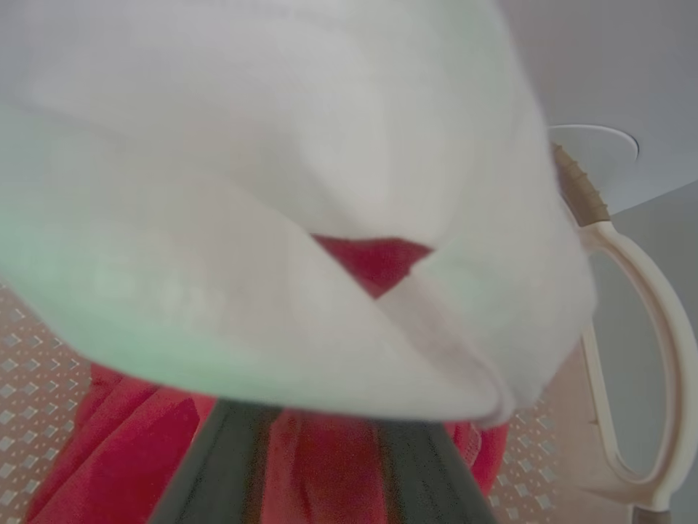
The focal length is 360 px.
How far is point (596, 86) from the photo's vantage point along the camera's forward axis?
0.135 metres

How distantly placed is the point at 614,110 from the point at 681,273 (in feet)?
0.878

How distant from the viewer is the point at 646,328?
312mm

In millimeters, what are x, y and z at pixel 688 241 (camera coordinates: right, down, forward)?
(312, -18, 335)

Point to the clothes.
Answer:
(221,183)

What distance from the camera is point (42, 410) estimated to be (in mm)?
182

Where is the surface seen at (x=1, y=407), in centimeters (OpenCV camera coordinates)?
(-18.5, 7.8, 16.9)

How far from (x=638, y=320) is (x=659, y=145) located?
7.67 inches

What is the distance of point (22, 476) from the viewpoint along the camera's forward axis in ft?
0.535

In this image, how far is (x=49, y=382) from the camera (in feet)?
0.623

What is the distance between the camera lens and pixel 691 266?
0.331 metres

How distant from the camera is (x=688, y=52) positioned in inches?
4.64

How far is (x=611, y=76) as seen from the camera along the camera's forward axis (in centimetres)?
13.0
